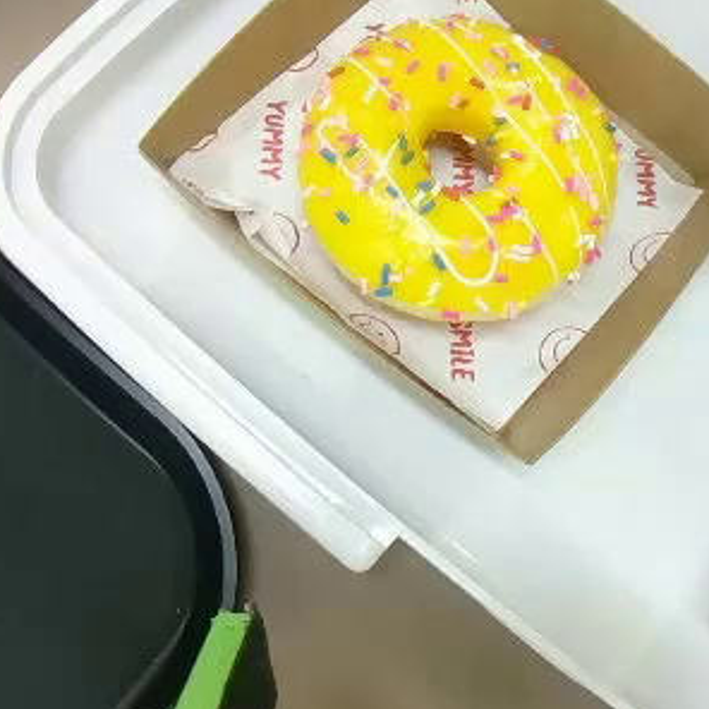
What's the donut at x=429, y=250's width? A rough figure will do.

approx. 0.09m

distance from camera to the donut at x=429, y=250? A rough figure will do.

approx. 0.23m

